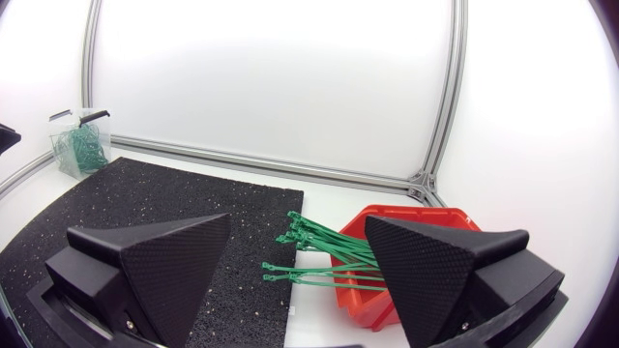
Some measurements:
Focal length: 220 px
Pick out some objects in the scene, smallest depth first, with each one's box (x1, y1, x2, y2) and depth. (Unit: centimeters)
red plastic bin: [331, 205, 480, 332], 18.9 cm
black speckled rubber mat: [0, 158, 303, 347], 23.1 cm
green cable tie: [261, 262, 379, 273], 25.8 cm

